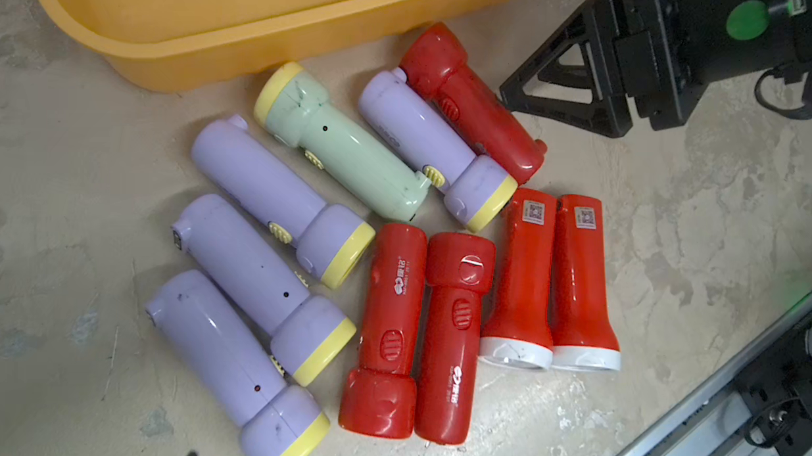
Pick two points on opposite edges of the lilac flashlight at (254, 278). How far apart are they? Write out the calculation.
Actual size ≈ 11.7 cm
Opposite edges: (186, 207), (331, 359)
Size in the image = √((331 - 186)² + (359 - 207)²) = 210 px
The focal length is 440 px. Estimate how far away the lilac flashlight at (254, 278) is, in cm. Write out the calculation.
Distance from the camera = focal length × actual size / size in the image = 440 × 11.7 / 210 = 24.5 cm
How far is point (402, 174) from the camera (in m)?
0.29
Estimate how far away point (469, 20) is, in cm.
36.2
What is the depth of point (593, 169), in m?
0.36
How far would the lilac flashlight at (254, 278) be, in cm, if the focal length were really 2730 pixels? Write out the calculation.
Distance from the camera = focal length × actual size / size in the image = 2730 × 11.7 / 210 = 152.1 cm
